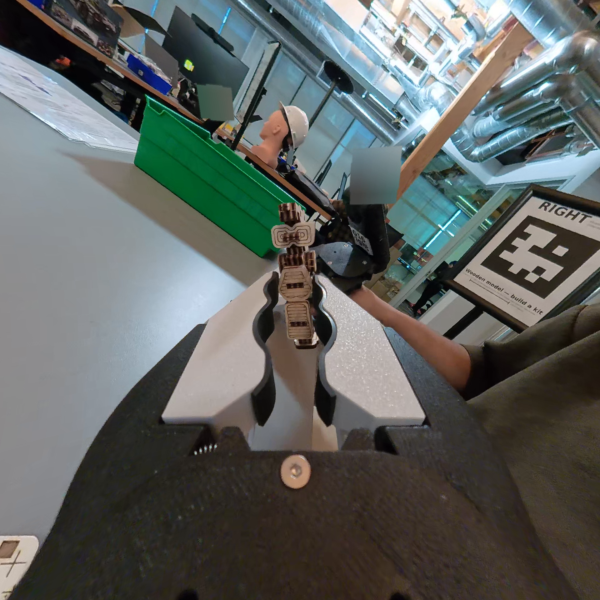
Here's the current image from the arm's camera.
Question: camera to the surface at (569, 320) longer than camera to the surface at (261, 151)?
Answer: no

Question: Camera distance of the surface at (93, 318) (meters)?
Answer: 0.17 m

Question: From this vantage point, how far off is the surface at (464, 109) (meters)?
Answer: 2.34 m

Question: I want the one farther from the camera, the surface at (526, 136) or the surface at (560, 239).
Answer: the surface at (526, 136)

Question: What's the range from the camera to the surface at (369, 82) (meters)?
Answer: 4.24 m

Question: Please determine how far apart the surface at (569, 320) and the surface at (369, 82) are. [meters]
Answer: 5.45 m

